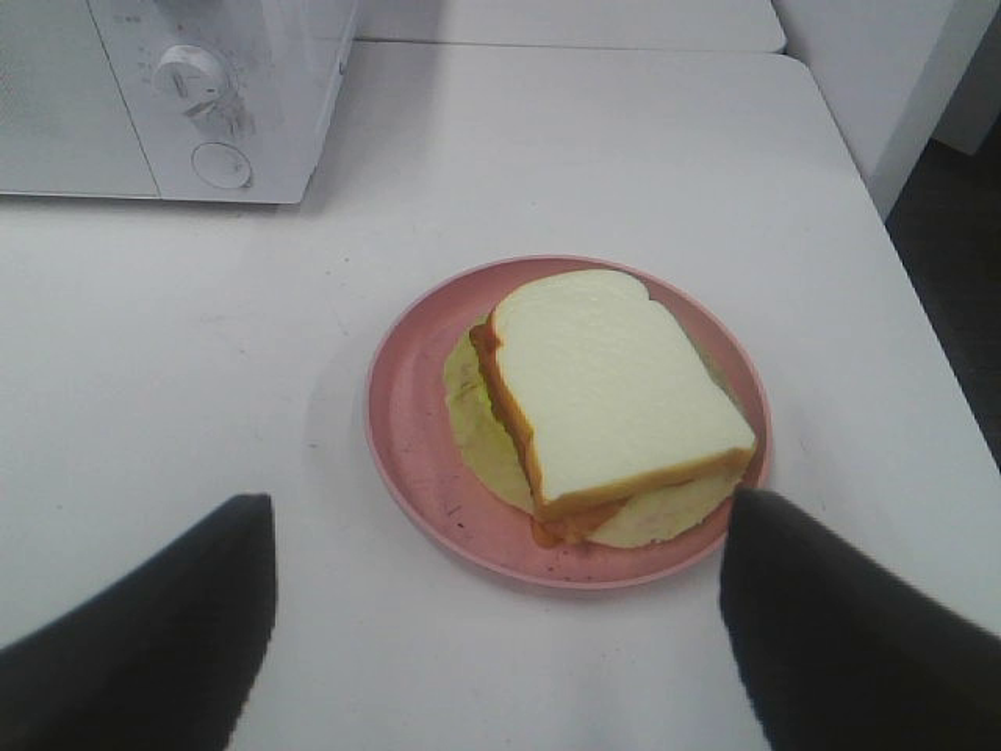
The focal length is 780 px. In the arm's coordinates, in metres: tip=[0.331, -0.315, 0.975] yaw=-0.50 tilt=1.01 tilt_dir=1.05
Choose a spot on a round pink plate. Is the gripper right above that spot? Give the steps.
Round pink plate: at (432, 485)
Where the gripper would land: below the picture
Offset right in the picture ≈ -0.021 m
Offset up in the picture ≈ 0.134 m
Picture right, in the arm's axes = (cos(yaw), sin(yaw)) = (cos(-0.50), sin(-0.50)) = (0.878, -0.479)
Picture up, in the arm's axes = (-sin(yaw), cos(yaw)) = (0.479, 0.878)
Move = offset right × picture right + offset up × picture up = -0.021 × (0.878, -0.479) + 0.134 × (0.479, 0.878) = (0.046, 0.128) m
Goal = tip + move = (0.331, -0.315) + (0.046, 0.128) = (0.377, -0.187) m
Length of the move = √(0.046² + 0.128²) = 0.136 m
Lined up (within 0.02 m)? 0.136 ≥ 0.02, so no
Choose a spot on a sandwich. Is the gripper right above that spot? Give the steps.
Sandwich: at (591, 415)
Where the gripper would land: below the picture
Offset right in the picture ≈ 0.055 m
Offset up in the picture ≈ 0.147 m
Picture right, in the arm's axes = (cos(yaw), sin(yaw)) = (cos(-0.50), sin(-0.50)) = (0.878, -0.479)
Picture up, in the arm's axes = (-sin(yaw), cos(yaw)) = (0.479, 0.878)
Move = offset right × picture right + offset up × picture up = 0.055 × (0.878, -0.479) + 0.147 × (0.479, 0.878) = (0.119, 0.103) m
Goal = tip + move = (0.331, -0.315) + (0.119, 0.103) = (0.450, -0.212) m
Length of the move = √(0.119² + 0.103²) = 0.157 m
Lined up (within 0.02 m)? 0.157 ≥ 0.02, so no
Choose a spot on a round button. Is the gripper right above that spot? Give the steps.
Round button: at (221, 165)
Where the gripper would land: below the picture
Offset right in the picture ≈ -0.160 m
Offset up in the picture ≈ 0.341 m
Picture right, in the arm's axes = (cos(yaw), sin(yaw)) = (cos(-0.50), sin(-0.50)) = (0.878, -0.479)
Picture up, in the arm's axes = (-sin(yaw), cos(yaw)) = (0.479, 0.878)
Move = offset right × picture right + offset up × picture up = -0.160 × (0.878, -0.479) + 0.341 × (0.479, 0.878) = (0.023, 0.376) m
Goal = tip + move = (0.331, -0.315) + (0.023, 0.376) = (0.354, 0.061) m
Length of the move = √(0.023² + 0.376²) = 0.377 m
Lined up (within 0.02 m)? 0.377 ≥ 0.02, so no
